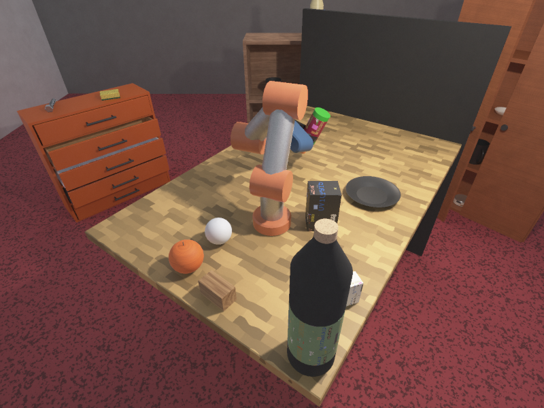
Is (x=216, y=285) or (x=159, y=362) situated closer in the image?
(x=216, y=285)

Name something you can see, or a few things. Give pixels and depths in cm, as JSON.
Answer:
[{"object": "bottle", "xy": [317, 300], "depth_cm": 44.2}, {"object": "ball", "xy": [218, 230], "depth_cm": 78.9}, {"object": "plate", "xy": [372, 191], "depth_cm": 100.0}]

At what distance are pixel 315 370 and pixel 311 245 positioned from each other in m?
0.262

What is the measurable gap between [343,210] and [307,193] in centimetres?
15.1

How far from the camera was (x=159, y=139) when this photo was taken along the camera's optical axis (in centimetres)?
187.0

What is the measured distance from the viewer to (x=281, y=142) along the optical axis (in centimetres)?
76.2

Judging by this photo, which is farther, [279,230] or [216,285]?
[279,230]

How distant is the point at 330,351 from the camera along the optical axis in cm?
53.3

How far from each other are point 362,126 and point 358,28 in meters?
0.367

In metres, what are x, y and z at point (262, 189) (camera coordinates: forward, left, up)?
(0.782, 0.022, 0.035)

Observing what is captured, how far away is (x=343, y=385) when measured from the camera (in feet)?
3.733

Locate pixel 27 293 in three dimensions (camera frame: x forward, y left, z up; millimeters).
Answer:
(1454, 1079, -395)

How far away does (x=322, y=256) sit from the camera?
0.422m

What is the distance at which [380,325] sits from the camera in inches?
51.83

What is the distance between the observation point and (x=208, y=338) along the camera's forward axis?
1279 millimetres

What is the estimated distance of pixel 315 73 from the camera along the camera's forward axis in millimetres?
1445

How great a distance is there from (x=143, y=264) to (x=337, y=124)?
0.965m

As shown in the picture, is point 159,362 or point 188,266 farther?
point 159,362
